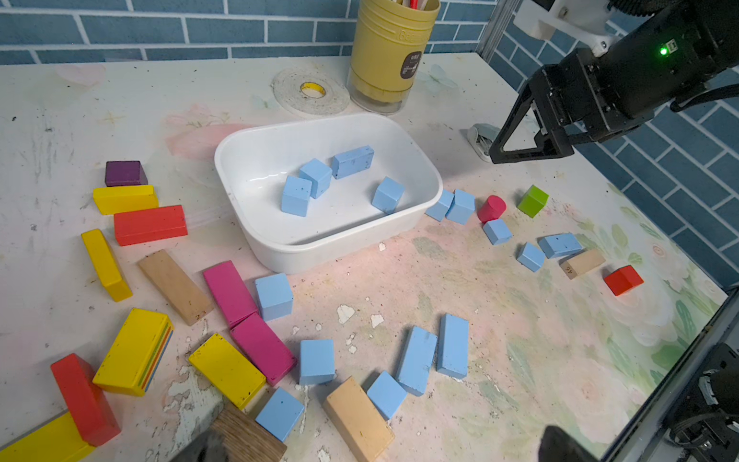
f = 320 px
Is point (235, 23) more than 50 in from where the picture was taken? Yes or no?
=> No.
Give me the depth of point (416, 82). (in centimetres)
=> ~65 cm.
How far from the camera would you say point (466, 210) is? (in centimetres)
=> ~44 cm.
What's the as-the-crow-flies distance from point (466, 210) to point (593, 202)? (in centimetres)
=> ~33 cm.
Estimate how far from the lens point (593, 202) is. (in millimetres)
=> ~589 mm.
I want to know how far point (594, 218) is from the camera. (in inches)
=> ~22 in.
